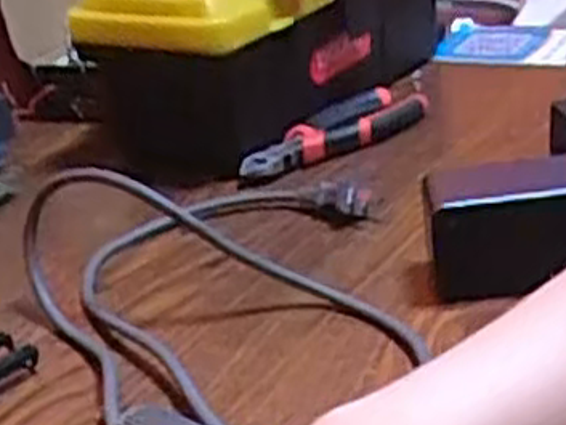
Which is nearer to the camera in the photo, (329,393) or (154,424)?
(154,424)

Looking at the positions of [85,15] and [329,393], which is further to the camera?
[85,15]

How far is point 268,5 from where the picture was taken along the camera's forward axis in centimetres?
68.3

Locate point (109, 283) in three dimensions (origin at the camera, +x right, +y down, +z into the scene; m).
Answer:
(-0.096, 0.040, 0.600)

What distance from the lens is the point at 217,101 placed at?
0.718 m

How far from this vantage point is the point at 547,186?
51.0 cm

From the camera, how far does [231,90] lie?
2.307 feet

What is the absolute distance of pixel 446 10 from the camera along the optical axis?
1157 mm

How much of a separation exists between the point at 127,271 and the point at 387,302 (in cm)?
15.5

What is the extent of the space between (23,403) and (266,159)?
0.255 meters

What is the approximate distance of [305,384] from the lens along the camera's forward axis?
0.488 meters

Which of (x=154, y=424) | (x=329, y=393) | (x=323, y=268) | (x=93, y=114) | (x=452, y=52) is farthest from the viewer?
(x=452, y=52)

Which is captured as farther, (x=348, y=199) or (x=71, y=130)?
(x=71, y=130)

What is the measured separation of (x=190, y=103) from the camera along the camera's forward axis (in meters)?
0.725

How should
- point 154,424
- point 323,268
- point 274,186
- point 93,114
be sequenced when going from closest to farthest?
1. point 154,424
2. point 323,268
3. point 274,186
4. point 93,114

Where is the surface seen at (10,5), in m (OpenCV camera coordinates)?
(-0.207, -0.156, 0.839)

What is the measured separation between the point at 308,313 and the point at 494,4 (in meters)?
0.782

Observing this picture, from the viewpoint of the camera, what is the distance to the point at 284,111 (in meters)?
0.735

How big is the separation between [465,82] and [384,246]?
26.1 centimetres

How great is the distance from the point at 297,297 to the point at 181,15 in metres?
0.203

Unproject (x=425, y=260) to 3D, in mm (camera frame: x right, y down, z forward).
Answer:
(77, 26, 576)

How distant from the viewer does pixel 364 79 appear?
777 millimetres

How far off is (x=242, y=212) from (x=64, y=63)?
0.852ft
